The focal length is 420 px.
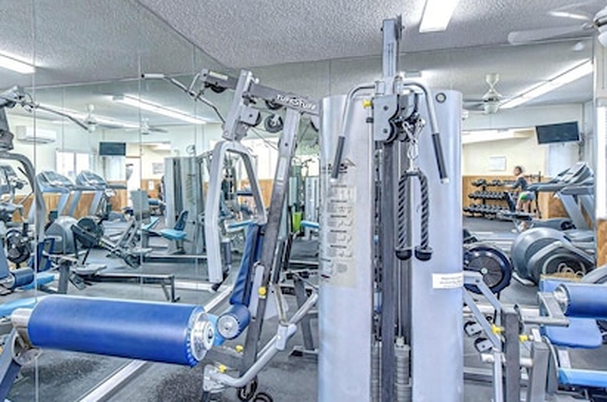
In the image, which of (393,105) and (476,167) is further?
(476,167)

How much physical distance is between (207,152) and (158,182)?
122 cm

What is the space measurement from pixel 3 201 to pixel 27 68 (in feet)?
2.91

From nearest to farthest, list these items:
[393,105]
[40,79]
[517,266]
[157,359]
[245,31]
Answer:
1. [157,359]
2. [393,105]
3. [40,79]
4. [245,31]
5. [517,266]

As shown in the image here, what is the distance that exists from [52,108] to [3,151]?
0.45m

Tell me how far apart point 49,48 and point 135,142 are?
152cm

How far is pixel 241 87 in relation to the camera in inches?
91.1

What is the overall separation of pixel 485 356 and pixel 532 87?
13.8 ft

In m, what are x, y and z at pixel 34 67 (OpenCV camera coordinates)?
(-1.57, -0.78, 2.23)

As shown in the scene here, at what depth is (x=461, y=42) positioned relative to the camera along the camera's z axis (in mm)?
4715

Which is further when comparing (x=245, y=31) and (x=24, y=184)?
(x=245, y=31)

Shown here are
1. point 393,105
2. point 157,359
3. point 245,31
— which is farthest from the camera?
point 245,31

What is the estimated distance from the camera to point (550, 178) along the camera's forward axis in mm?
5416

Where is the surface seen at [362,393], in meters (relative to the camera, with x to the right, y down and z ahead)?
(0.24, 0.84, 2.00)

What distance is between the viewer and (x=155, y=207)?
537 cm

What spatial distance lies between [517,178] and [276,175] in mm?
4438

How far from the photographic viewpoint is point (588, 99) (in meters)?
4.74

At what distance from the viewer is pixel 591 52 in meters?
4.62

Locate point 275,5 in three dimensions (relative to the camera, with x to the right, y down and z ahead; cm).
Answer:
(-24, -165, 345)

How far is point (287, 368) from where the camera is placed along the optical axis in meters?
3.27

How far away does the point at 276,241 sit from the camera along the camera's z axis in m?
2.51

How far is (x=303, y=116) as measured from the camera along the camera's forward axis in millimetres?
2662

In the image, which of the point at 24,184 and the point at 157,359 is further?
the point at 24,184
